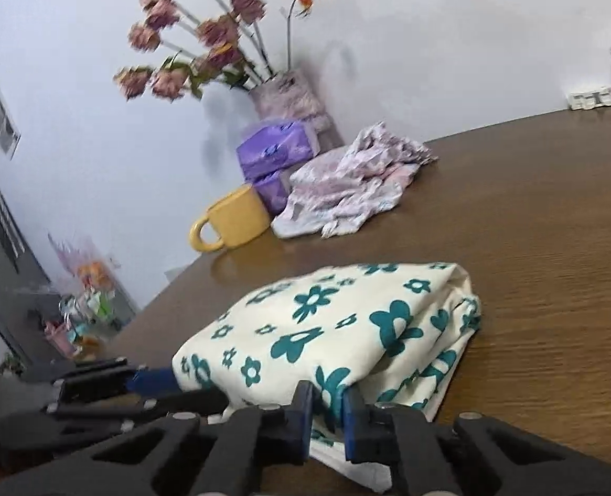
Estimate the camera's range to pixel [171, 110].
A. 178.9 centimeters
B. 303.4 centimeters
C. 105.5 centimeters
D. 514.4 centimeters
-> C
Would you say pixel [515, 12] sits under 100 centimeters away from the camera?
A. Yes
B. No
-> A
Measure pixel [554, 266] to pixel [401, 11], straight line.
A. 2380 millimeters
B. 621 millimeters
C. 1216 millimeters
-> B
